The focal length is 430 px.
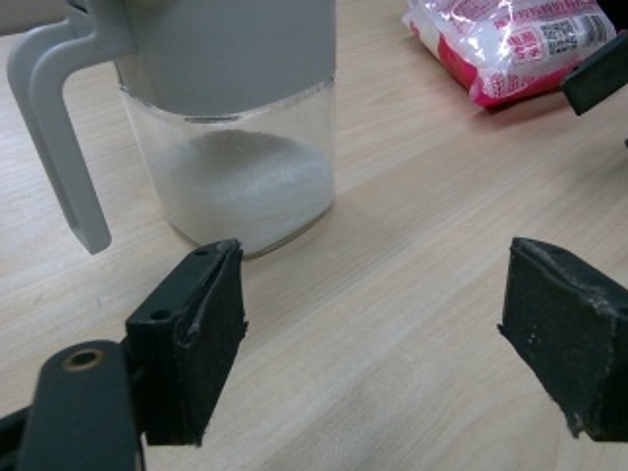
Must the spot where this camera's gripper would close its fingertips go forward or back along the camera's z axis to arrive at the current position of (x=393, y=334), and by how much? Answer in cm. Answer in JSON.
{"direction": "forward", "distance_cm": 3.9}

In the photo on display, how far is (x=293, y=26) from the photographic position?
5.25 inches

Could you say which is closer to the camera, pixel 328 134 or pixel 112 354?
pixel 112 354

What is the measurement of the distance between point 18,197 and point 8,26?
1484 millimetres

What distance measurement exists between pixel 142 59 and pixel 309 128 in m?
0.06

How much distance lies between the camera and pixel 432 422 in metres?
0.13

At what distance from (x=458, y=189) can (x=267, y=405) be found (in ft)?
0.47

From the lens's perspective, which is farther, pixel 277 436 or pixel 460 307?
pixel 460 307

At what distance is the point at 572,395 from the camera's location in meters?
0.07

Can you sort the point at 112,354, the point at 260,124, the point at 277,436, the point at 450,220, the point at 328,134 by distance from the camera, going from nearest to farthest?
the point at 112,354
the point at 277,436
the point at 260,124
the point at 328,134
the point at 450,220

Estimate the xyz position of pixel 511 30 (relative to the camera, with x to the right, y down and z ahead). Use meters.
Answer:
(0.130, -0.136, 0.272)

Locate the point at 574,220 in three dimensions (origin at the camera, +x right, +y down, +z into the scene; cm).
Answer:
(12.4, -0.7, 19.5)

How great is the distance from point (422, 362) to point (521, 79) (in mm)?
214

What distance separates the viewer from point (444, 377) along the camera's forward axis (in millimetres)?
138

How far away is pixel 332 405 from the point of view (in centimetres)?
13.4

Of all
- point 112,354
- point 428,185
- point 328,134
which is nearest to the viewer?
point 112,354

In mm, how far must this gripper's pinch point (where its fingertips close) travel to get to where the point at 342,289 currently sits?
58

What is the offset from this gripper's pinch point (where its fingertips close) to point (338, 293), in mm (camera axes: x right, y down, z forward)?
(-7, 15, 55)

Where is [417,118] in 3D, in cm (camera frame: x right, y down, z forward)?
(6.8, -7.6, 27.5)

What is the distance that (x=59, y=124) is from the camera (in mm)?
128

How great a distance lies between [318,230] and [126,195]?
103 mm

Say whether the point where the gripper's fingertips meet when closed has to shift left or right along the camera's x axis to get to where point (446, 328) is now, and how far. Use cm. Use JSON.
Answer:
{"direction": "right", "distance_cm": 3.1}

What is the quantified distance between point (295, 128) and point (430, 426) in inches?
4.35

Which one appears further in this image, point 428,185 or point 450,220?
point 428,185

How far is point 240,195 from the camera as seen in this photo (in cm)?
16.3

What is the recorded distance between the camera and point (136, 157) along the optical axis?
0.25 metres

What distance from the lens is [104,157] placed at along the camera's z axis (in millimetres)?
252
